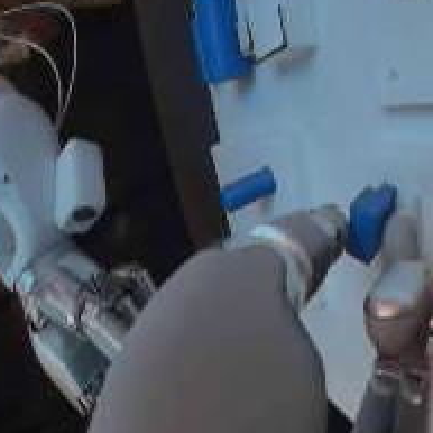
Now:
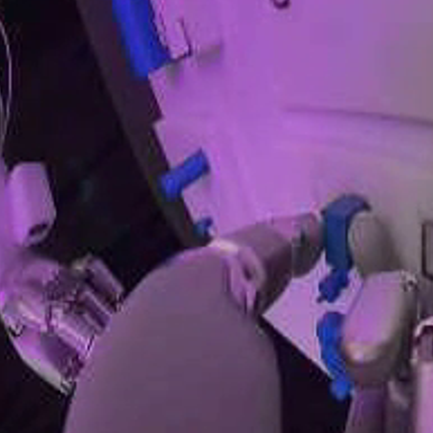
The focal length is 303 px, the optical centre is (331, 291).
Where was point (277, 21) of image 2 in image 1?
[403, 9]
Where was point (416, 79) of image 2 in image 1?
out of view
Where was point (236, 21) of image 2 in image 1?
[341, 18]
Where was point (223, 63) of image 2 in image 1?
[310, 70]
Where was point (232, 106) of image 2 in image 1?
[317, 117]
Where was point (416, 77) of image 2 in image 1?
out of view
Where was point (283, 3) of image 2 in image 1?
out of view
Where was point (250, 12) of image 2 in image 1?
[361, 6]
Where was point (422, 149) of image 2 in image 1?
out of view
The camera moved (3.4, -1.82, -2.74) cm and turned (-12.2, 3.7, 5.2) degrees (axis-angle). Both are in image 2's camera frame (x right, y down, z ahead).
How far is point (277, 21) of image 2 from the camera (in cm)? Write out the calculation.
Match in image 1: (403, 9)
Lens distortion: too large to triangulate
Depth ≈ 10.1 cm
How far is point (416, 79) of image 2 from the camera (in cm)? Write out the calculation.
Match in image 1: out of view, so can't triangulate
Depth ≈ 7.9 cm
